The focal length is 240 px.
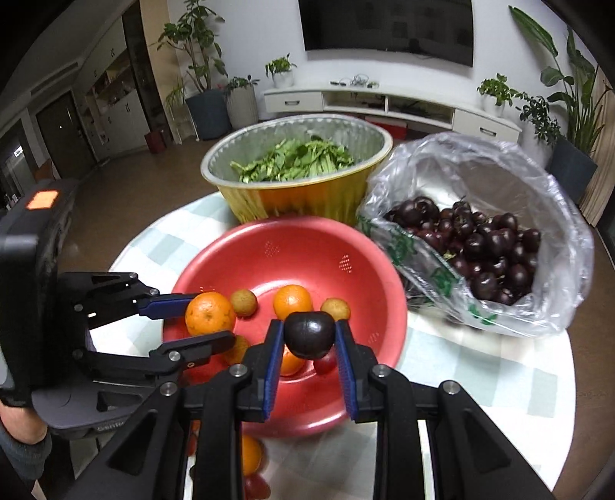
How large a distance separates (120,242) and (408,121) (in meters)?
2.248

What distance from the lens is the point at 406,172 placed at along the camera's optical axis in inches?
8.86

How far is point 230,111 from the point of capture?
68.09 inches

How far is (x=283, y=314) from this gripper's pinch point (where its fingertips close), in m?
0.075

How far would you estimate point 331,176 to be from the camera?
0.194 m

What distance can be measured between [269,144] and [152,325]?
330mm

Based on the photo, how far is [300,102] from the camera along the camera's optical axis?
5.030 ft

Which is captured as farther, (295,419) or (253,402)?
(295,419)

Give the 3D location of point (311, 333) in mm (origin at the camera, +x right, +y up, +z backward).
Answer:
(2, -32, -111)

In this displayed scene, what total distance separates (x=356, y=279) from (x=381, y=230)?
5.1 cm

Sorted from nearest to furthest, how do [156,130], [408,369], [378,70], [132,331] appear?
[408,369]
[132,331]
[378,70]
[156,130]

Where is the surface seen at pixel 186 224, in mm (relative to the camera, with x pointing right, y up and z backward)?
(-200, 71, -346)

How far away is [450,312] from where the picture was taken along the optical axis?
16.9 centimetres

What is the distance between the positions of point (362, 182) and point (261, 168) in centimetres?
16.7

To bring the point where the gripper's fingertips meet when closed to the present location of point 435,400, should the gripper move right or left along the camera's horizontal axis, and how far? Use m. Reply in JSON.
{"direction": "right", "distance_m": 0.042}

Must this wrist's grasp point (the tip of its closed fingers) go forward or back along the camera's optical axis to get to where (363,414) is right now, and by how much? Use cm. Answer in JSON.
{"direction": "back", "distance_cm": 6.4}

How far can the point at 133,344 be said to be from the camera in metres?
0.215

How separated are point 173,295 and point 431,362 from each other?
22.4 centimetres

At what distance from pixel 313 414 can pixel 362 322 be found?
0.096 m

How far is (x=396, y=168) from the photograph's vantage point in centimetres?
21.1

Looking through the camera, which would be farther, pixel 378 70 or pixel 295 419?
pixel 378 70

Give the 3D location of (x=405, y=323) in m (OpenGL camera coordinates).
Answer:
(0.067, -0.039, -0.150)

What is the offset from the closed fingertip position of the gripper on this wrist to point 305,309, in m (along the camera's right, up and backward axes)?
(-0.004, 0.000, -0.073)

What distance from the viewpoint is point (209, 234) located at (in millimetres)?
320

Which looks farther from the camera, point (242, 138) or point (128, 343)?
point (242, 138)

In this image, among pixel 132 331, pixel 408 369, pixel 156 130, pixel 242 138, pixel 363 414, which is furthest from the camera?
pixel 156 130

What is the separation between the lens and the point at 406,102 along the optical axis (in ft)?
4.520
